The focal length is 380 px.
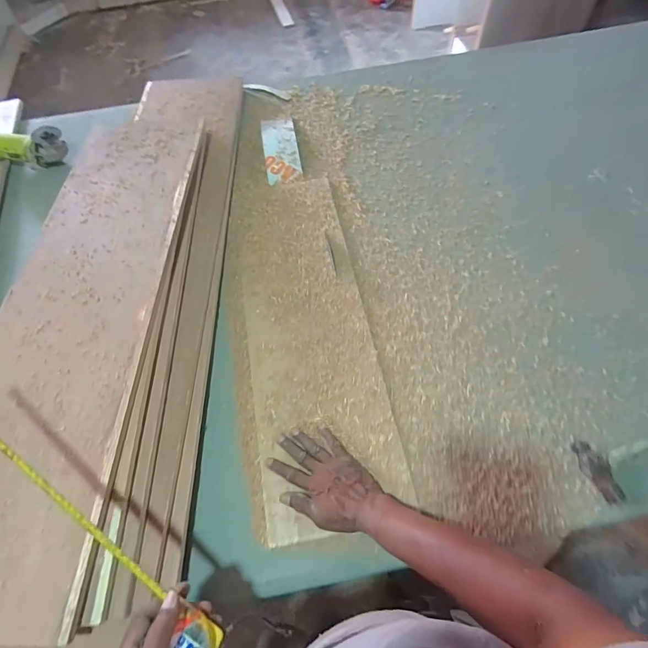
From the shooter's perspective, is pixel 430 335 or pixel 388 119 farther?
pixel 388 119

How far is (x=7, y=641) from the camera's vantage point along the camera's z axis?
0.43m

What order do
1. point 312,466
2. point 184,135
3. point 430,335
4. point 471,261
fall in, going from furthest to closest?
point 184,135, point 471,261, point 430,335, point 312,466

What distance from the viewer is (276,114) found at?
1050 millimetres

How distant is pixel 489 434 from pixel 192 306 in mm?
565

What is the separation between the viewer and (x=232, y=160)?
953mm

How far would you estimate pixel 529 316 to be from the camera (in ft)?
2.33

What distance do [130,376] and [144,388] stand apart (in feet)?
0.10

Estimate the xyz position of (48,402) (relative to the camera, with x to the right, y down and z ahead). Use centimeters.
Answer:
(-40.9, 11.7, 55.8)

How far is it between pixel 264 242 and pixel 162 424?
0.42 metres

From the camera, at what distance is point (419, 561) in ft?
1.44

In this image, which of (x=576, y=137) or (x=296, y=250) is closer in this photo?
(x=296, y=250)

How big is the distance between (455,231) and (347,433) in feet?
1.64

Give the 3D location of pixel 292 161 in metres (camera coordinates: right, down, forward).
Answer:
(-0.077, -0.403, 0.930)

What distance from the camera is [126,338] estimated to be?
1.995 ft

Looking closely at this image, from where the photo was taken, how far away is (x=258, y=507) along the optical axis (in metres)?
0.57

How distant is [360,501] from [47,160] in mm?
1112

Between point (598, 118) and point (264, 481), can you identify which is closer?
point (264, 481)

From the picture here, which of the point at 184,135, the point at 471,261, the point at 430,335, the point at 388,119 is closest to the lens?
the point at 430,335

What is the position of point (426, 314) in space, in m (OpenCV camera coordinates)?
(0.196, -0.018, 0.717)

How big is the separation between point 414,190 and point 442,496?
0.66 meters

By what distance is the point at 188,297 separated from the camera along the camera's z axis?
28.06 inches

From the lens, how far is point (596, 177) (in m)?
0.87
